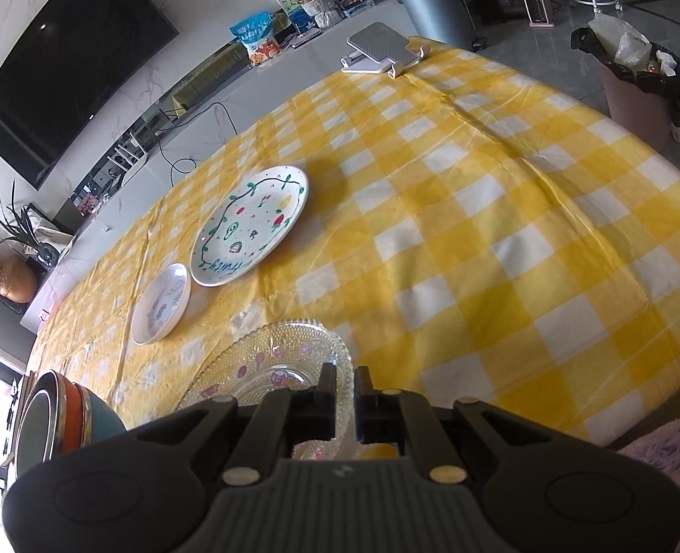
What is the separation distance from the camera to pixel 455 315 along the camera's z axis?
182 mm

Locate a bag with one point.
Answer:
(635, 78)

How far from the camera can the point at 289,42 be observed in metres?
1.374

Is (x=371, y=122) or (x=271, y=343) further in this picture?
(x=371, y=122)

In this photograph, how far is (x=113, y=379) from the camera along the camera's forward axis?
33.3cm

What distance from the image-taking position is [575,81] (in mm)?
821

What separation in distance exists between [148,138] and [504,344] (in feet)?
6.266

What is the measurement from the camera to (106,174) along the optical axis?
161.4cm

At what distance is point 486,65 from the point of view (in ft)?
1.038

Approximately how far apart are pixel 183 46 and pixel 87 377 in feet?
5.255

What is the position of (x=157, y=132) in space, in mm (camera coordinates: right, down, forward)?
(-947, -757, 1548)

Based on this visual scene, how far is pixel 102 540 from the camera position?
32 millimetres

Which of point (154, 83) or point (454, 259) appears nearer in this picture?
point (454, 259)

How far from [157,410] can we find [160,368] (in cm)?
4.4

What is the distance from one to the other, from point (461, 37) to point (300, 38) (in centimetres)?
71.0

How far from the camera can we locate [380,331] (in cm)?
20.1

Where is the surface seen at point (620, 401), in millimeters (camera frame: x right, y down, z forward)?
(125, 54, 113)

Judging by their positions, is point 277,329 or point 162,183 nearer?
point 277,329
